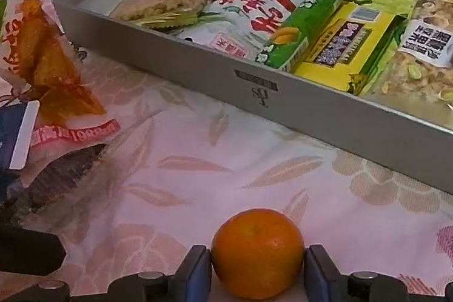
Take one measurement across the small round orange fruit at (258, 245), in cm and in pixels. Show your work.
Real span ≈ 3.1 cm
Edge pixels: (258, 208), (258, 299)
Apparent span = 299 - 208 = 91 px
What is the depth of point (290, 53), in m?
0.244
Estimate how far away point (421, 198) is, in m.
0.183
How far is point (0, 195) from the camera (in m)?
0.186
